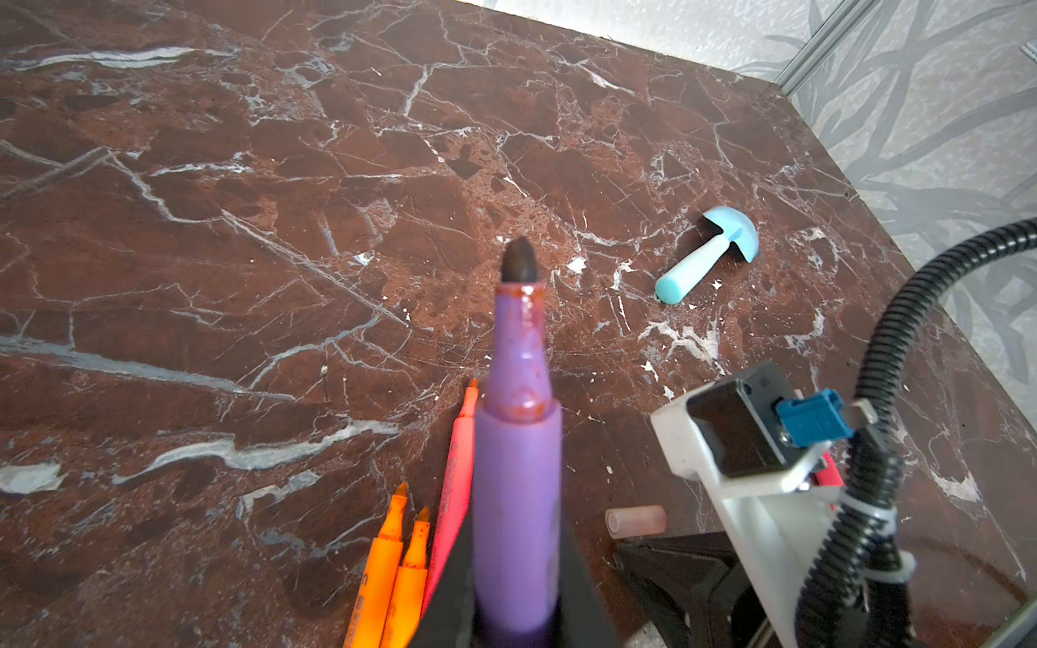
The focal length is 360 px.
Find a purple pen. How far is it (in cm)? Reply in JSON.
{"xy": [516, 476], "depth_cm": 5.6}
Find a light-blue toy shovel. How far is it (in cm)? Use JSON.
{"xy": [689, 271], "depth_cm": 32.6}
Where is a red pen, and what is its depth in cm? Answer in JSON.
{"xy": [455, 495], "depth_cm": 19.8}
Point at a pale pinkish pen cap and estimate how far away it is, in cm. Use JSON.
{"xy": [639, 520], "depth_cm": 23.6}
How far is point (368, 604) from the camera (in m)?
0.168
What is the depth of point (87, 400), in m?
0.178
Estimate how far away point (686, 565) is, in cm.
17.3
